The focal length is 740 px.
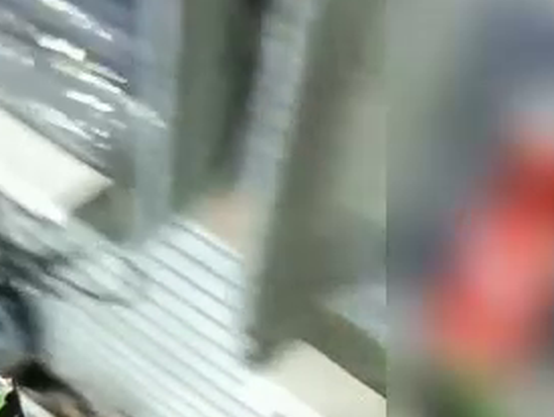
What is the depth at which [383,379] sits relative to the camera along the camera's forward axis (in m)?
0.313

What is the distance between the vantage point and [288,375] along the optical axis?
1.017 ft

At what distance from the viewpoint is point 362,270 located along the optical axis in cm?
33.4

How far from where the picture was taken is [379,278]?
1.107ft

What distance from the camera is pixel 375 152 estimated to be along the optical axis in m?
0.291

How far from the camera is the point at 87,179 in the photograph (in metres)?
0.381

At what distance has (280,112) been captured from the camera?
223 mm

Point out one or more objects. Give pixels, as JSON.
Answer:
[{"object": "red can", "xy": [520, 229]}]
